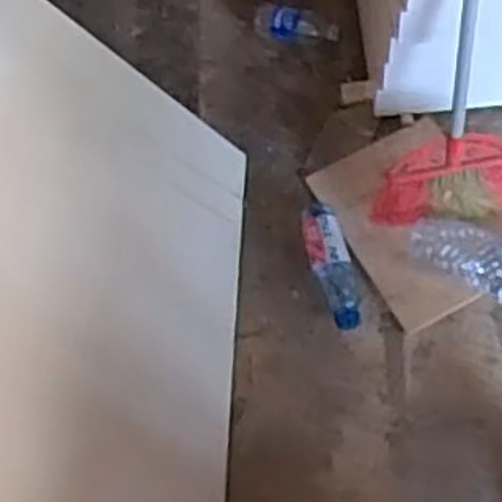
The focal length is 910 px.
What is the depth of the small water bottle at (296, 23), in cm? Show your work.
Edges: (255, 16), (338, 37)
Physical size ≈ 16.3 cm
Size in pixels = √((338 - 255)² + (37 - 16)²) = 86 px
Distance = focal length · physical size / size in pixels = 910 · 16.3 / 86 = 172.5 cm
